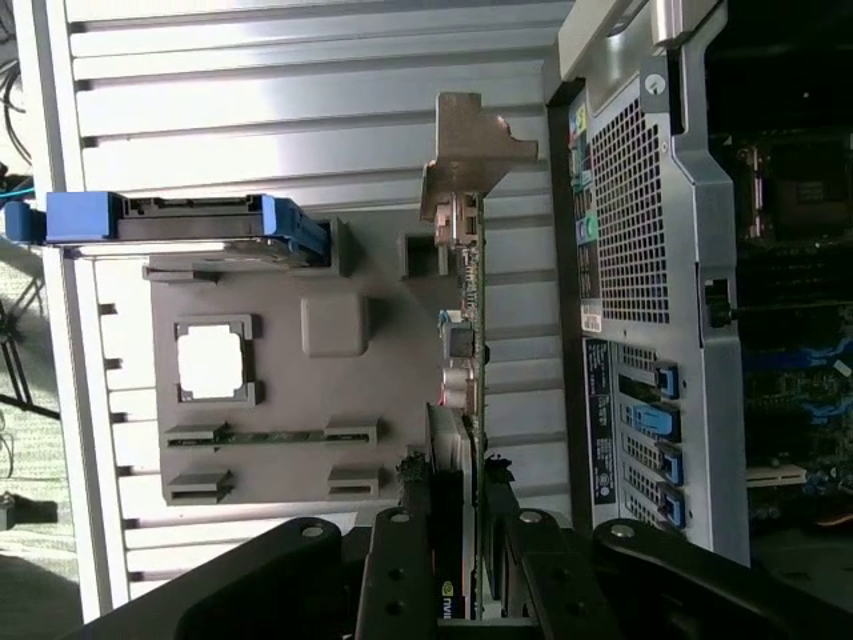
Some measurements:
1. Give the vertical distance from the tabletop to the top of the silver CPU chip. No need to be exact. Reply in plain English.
Measured up from the tabletop, the highest point of the silver CPU chip is at 2 cm.
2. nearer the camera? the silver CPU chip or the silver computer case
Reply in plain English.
In the comparison between the silver CPU chip and the silver computer case, the closer to the camera is the silver computer case.
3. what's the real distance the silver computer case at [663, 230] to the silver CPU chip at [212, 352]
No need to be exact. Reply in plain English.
The distance from the silver computer case at [663, 230] to the silver CPU chip at [212, 352] is 29 cm.
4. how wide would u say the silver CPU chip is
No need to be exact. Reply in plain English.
The true width of the silver CPU chip is 5 cm.
